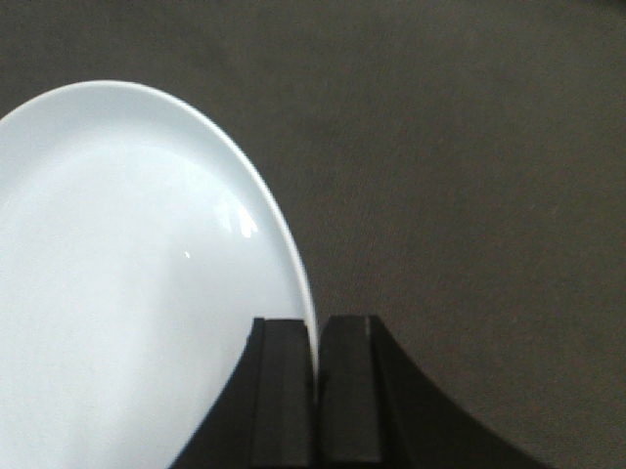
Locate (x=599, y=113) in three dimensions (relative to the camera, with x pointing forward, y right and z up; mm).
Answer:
(560, 328, 120)

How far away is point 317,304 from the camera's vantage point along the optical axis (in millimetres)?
364

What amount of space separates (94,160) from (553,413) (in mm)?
334

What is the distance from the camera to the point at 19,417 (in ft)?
0.558

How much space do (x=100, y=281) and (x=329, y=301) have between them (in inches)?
8.46

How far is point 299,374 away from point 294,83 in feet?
1.492

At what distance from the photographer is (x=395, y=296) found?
379 millimetres

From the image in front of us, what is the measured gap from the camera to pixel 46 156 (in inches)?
7.34

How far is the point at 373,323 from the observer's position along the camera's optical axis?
0.108 metres

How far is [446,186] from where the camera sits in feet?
1.504

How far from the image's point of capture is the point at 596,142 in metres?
0.530

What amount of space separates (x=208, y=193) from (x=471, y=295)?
0.287 metres

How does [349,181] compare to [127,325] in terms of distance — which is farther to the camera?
[349,181]

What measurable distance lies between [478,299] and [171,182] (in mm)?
294

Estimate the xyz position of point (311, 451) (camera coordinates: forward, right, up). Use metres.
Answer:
(0.079, 0.000, -0.038)

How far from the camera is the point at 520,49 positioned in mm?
612

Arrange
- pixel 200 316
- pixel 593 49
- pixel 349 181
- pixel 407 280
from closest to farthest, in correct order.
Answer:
pixel 200 316
pixel 407 280
pixel 349 181
pixel 593 49

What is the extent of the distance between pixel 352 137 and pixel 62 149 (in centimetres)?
32.8

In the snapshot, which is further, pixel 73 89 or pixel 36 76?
pixel 36 76

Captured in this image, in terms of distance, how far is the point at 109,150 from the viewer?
0.591 ft

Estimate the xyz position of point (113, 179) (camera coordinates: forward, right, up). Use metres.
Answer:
(0.179, -0.073, 0.014)

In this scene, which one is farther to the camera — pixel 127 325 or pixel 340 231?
pixel 340 231

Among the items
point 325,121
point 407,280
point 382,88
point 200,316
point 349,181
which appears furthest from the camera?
point 382,88
